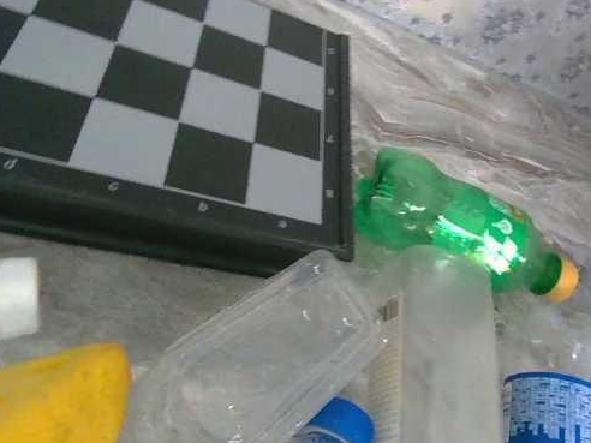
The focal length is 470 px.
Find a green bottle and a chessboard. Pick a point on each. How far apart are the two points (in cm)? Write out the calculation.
Green bottle: pixel (410, 204), depth ≈ 27.6 cm
Chessboard: pixel (155, 114), depth ≈ 23.6 cm
Offset across the image ≈ 14.0 cm
Depth offset = 27.6 - 23.6 = 4.0 cm
Distance = √(offset across the image² + depth offset²) = √(14.0² + 4.0²) = 14.6 cm
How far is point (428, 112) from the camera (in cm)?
41.4
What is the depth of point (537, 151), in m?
0.464
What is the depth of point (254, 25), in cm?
30.4
